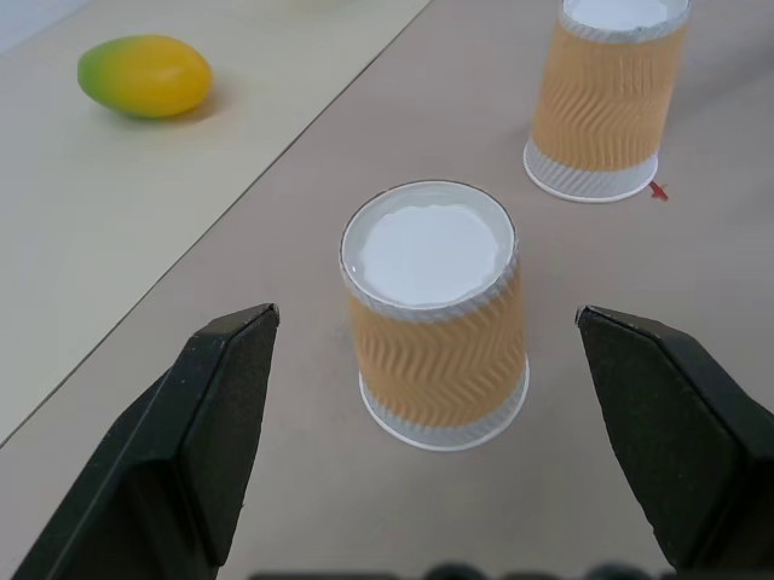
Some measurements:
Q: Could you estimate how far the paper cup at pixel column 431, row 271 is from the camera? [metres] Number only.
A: 0.144
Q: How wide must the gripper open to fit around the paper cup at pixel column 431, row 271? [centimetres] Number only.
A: 5.6
